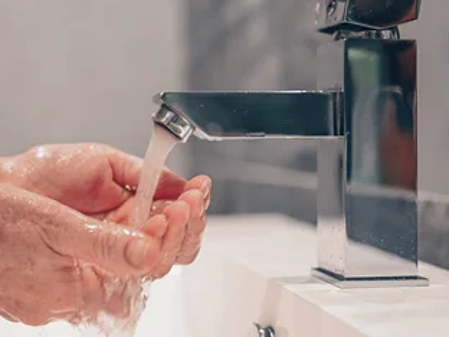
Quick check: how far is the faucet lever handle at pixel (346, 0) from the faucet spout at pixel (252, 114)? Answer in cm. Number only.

7.3

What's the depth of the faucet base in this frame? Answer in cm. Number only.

62.3

